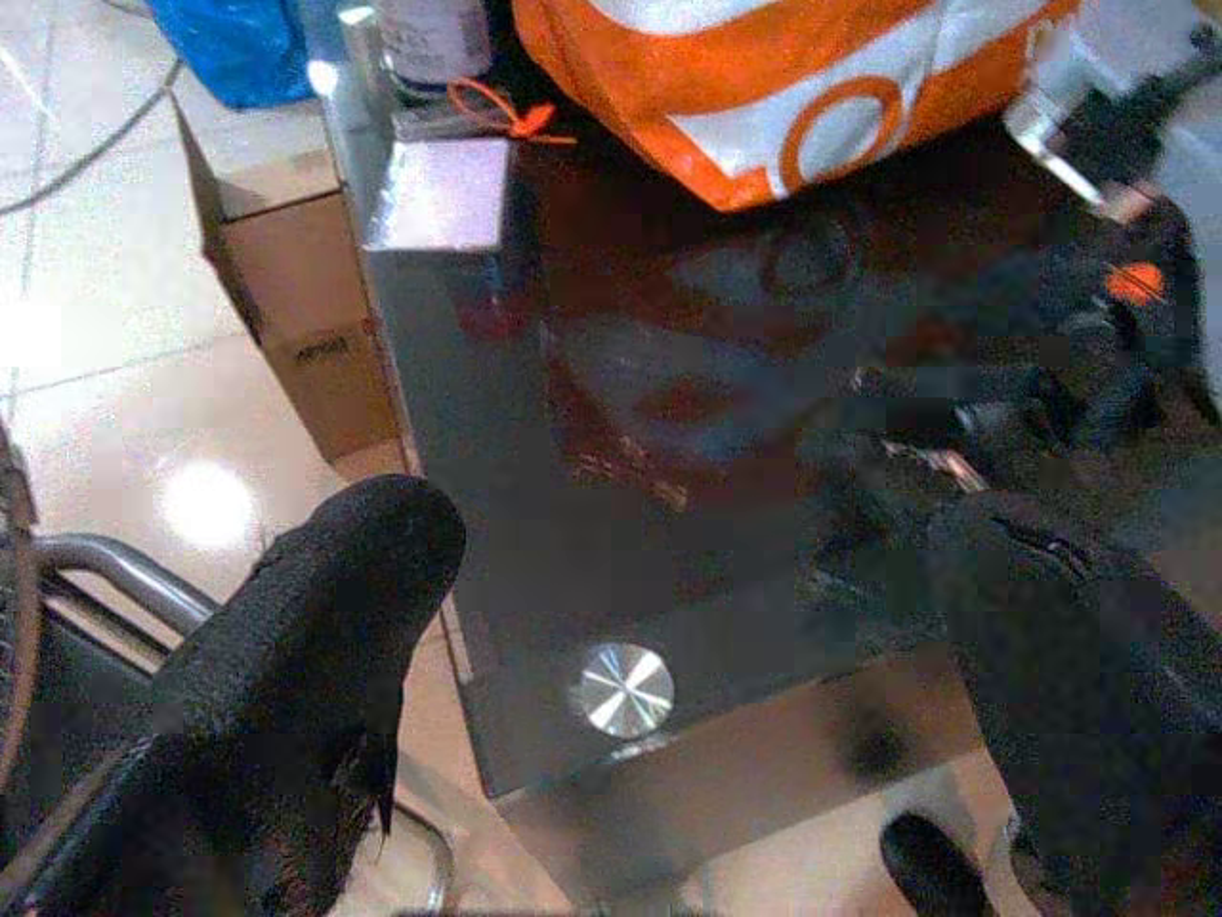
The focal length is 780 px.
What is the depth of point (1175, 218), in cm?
17.4
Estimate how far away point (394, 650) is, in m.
0.084
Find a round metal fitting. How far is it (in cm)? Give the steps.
Pixel: (623, 688)
Endpoints: (581, 670), (669, 712)
Size in the image = √((669 − 581)² + (712 − 670)²) = 98 px
Physical size ≈ 3.1 cm
Distance = focal length × physical size ÷ size in the image = 780 × 3.1 ÷ 98 = 24.7 cm
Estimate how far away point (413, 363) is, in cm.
31.9
